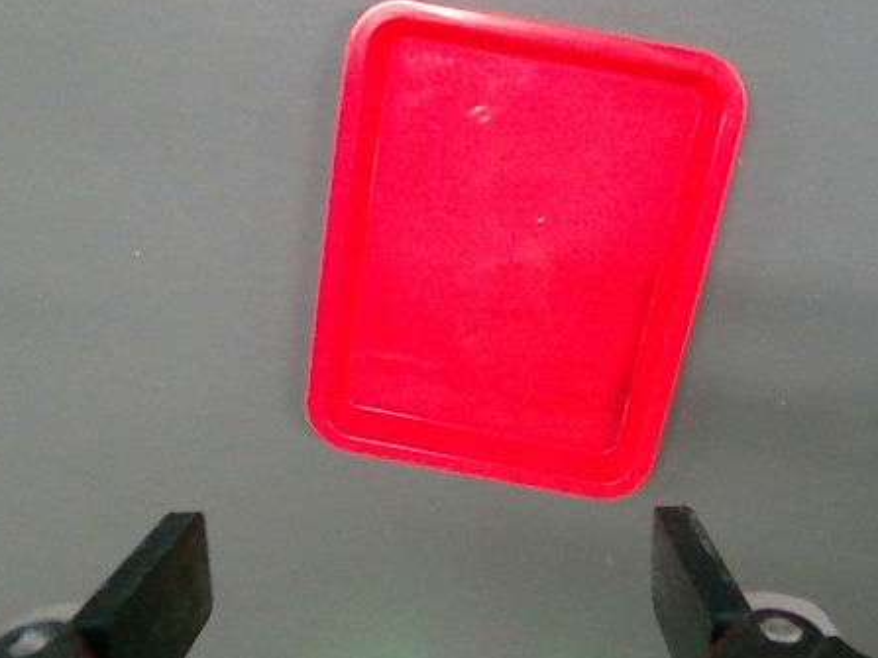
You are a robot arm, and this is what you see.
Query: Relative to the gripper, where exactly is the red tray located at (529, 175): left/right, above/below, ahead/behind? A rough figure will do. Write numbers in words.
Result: Right: forty-four millimetres, then up: ninety-seven millimetres, then forward: three hundred eighty-eight millimetres.
